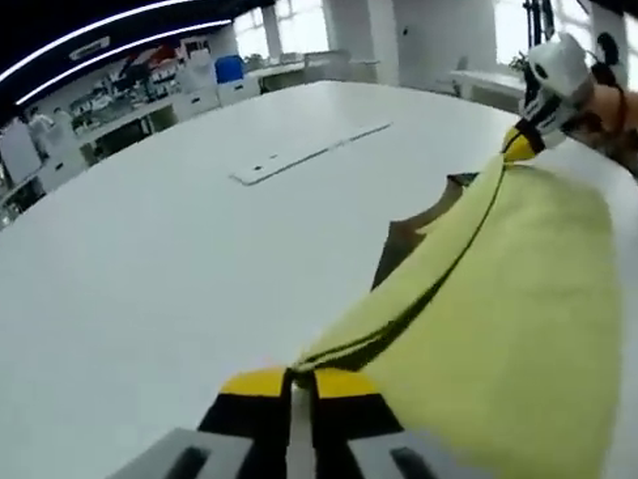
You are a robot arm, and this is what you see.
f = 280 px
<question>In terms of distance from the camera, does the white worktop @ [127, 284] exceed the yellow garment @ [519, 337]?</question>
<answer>yes</answer>
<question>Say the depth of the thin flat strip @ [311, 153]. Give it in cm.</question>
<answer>about 36.7 cm</answer>
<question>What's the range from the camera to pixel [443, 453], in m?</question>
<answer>about 0.051 m</answer>
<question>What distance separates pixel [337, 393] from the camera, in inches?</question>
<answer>about 3.4 in</answer>
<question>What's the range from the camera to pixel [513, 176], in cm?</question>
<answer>about 26.4 cm</answer>
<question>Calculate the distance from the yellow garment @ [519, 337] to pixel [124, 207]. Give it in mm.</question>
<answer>about 447 mm</answer>
